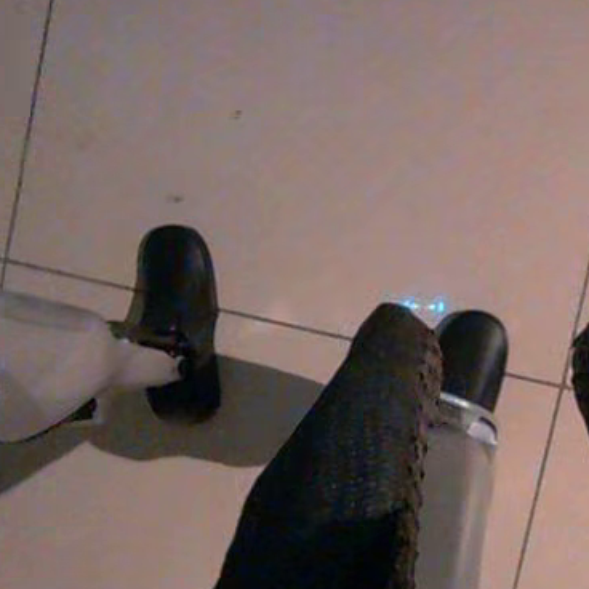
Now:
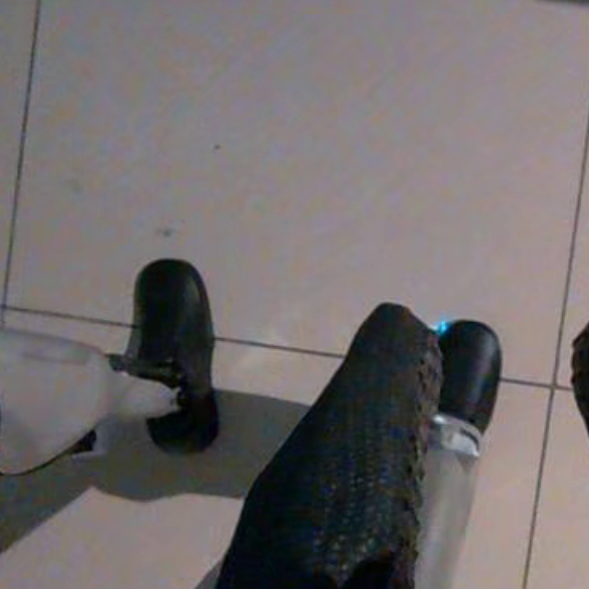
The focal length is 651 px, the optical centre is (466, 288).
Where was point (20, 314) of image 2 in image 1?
[21, 269]
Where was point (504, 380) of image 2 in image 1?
[509, 374]
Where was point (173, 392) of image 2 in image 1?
[175, 361]
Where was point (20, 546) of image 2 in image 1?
[8, 503]
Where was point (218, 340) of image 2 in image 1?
[223, 311]
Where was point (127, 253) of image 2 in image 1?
[133, 216]
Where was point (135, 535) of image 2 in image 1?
[126, 501]
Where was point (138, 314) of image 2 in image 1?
[142, 279]
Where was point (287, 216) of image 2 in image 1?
[303, 191]
